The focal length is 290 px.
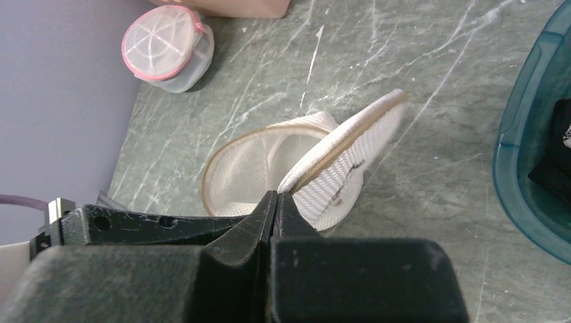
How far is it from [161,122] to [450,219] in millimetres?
607

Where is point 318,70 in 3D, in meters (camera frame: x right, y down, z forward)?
(0.044, -0.141, 0.461)

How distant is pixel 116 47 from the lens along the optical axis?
2.293ft

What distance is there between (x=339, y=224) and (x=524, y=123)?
0.766ft

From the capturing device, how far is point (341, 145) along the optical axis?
167 millimetres

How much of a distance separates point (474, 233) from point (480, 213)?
0.023 metres

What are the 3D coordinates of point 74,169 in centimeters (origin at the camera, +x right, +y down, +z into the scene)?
(-51.1, 2.1, 68.3)

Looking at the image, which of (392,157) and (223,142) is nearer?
(392,157)

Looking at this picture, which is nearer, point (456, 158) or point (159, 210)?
point (456, 158)

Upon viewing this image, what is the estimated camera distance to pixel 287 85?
48.8cm

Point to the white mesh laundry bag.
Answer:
(337, 168)

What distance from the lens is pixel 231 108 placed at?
0.551m

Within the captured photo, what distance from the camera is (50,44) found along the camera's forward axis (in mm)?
603

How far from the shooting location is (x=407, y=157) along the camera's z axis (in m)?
0.365

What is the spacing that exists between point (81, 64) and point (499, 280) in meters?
0.844

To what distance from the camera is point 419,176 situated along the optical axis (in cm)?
35.4

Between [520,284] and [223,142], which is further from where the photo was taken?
[223,142]

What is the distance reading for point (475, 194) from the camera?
320mm
